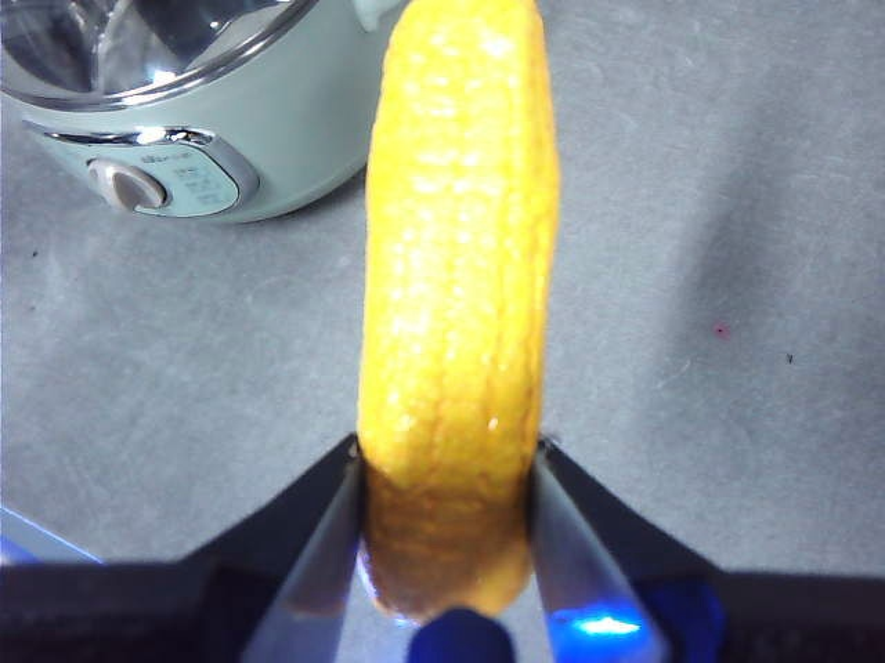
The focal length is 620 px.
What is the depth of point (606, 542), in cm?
8.8
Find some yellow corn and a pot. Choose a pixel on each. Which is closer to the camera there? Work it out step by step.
Yellow corn: at (457, 276), depth ≈ 10.7 cm
Pot: at (181, 125), depth ≈ 29.8 cm
Depths: 10.7 < 29.8
Closer: yellow corn
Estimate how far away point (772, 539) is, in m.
0.312
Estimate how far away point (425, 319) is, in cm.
10.8
